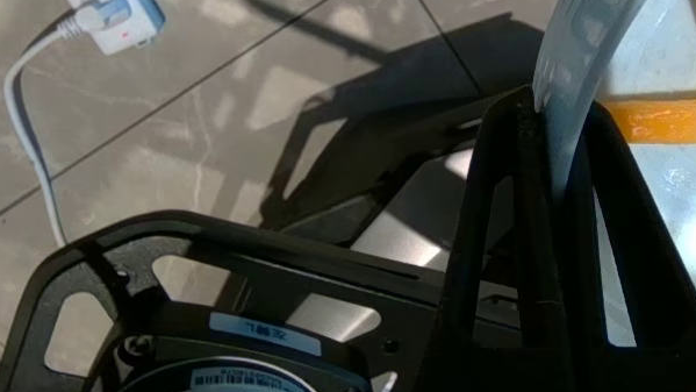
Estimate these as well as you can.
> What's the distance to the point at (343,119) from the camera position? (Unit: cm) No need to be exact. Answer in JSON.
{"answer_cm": 80}
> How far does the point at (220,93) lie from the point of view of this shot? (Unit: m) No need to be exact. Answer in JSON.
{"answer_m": 0.78}
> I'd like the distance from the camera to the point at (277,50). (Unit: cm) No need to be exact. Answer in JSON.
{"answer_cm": 76}
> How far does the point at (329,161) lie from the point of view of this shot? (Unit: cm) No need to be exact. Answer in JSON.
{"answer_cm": 82}
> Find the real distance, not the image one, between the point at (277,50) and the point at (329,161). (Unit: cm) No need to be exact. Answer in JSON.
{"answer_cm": 13}
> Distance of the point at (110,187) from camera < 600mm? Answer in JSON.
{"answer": false}
